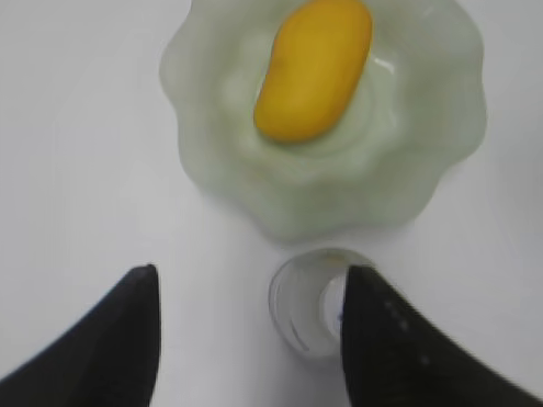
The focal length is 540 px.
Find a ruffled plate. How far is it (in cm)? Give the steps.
Position in the image: (441, 154)
Endpoints: (172, 107), (483, 57)
Span in pixels = sqrt((483 - 172)^2 + (107 - 57)^2) = 315 px
True span: about 19.8 cm
Depth = focal length * true span / span in pixels = 540 * 19.8 / 315 = 33.9 cm
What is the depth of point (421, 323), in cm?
9.2
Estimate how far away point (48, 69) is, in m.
0.402
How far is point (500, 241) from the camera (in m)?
0.373
